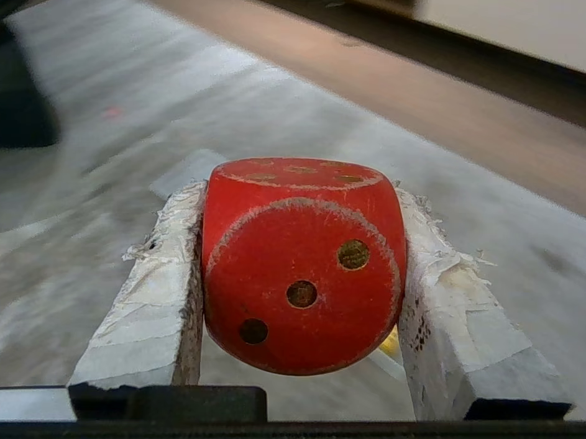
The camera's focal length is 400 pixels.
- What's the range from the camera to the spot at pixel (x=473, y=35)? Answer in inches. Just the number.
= 48.2
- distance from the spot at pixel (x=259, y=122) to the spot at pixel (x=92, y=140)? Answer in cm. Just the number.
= 49.9
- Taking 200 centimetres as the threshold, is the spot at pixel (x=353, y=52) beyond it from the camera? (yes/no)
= no
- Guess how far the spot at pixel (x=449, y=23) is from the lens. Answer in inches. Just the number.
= 49.2
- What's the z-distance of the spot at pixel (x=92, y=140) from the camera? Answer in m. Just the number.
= 1.138
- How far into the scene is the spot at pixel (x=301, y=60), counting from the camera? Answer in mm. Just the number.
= 1387
